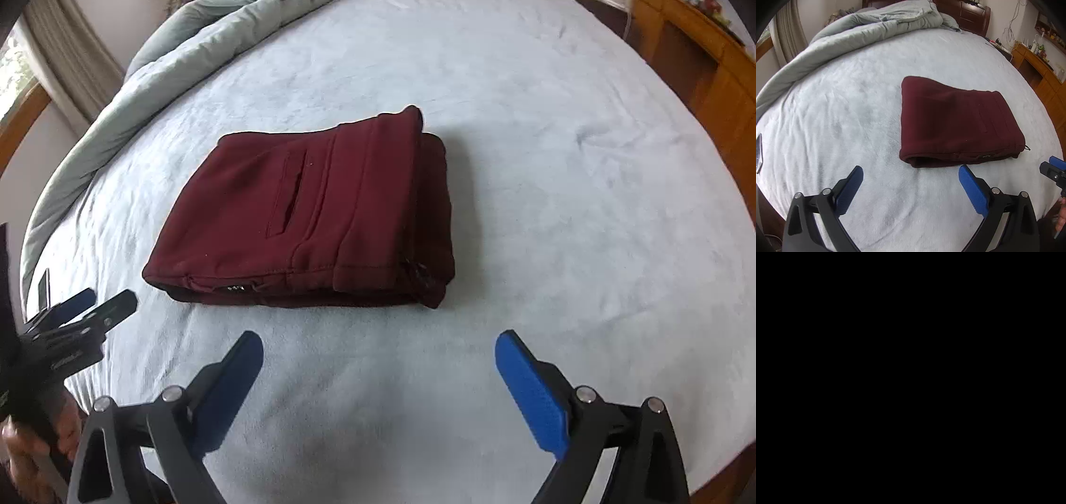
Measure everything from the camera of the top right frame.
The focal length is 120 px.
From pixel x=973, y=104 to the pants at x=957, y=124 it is 7.8 cm.
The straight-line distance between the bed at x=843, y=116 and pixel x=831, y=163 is 11.5 cm.
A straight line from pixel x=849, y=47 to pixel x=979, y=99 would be 68.2 cm long.
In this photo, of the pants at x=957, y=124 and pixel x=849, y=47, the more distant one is pixel x=849, y=47.
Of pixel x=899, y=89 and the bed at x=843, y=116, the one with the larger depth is pixel x=899, y=89.
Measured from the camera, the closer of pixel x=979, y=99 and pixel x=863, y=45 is pixel x=979, y=99.
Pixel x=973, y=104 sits 23.3 cm from the camera.
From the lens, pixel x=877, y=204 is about 16.6 cm away.
